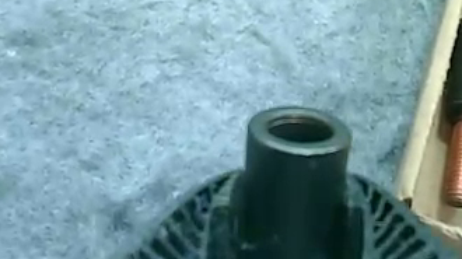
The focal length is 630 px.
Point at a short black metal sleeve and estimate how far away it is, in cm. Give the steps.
Pixel: (287, 198)
Opposite edges: (231, 203), (334, 221)
Span in the image = sqrt((334 - 231)^2 + (221 - 203)^2) = 105 px
Physical span ≈ 2.0 cm
Distance from the camera = focal length * physical span / span in the image = 630 * 2.0 / 105 = 12.0 cm
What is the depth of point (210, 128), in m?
0.22
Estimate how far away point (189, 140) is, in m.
0.22
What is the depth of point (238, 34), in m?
0.24
